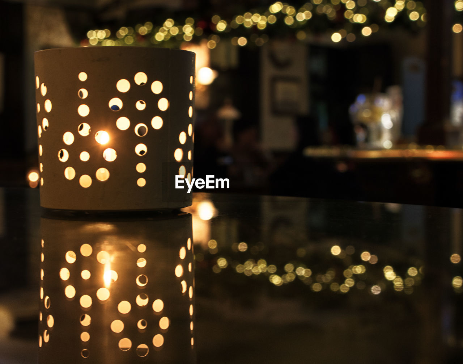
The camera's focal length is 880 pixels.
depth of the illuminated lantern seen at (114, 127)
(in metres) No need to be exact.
Measured from the camera, the illuminated lantern seen at (114, 127) is 0.49 meters away.
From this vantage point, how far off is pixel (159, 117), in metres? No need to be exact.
The estimated depth of pixel (159, 117) from the camera is 0.50 meters.
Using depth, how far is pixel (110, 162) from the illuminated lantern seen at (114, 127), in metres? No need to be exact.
Taking depth into account, pixel (110, 162) and the illuminated lantern seen at (114, 127) are 0.02 meters apart.
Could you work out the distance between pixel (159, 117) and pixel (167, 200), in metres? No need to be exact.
The Euclidean distance from pixel (159, 117) to pixel (167, 200) measures 0.05 meters.
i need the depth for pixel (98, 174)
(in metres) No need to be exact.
Pixel (98, 174) sits 0.49 meters from the camera.
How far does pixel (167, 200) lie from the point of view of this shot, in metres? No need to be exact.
Pixel (167, 200) appears at a camera distance of 0.50 meters.
